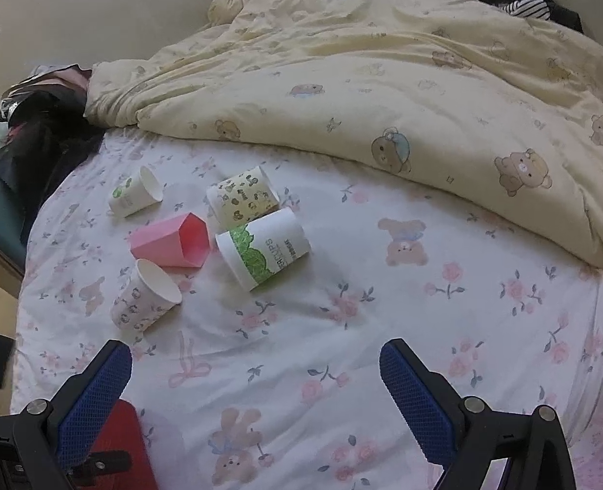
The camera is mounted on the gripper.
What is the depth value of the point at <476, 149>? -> around 10.5 inches
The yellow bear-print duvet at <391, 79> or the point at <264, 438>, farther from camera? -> the yellow bear-print duvet at <391, 79>
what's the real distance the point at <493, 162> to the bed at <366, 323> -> around 8.2 inches
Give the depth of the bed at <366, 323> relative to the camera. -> around 10.5 inches
